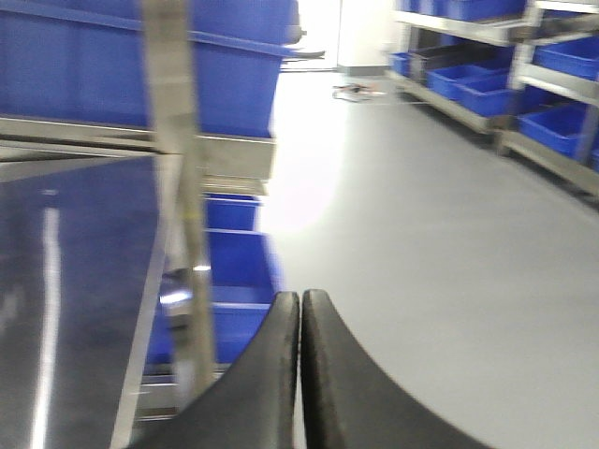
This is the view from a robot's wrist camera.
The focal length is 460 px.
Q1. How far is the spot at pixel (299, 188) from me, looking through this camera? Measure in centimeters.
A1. Roughly 251.9cm.

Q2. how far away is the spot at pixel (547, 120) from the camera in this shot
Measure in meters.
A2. The spot at pixel (547, 120) sits about 2.695m away.

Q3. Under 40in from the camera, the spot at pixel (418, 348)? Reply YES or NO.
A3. NO

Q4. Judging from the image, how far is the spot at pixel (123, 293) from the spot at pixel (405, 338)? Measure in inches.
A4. Around 48.1in.

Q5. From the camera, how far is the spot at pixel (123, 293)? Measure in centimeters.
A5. Depth: 38.9cm.

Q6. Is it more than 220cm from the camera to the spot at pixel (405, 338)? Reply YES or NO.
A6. NO

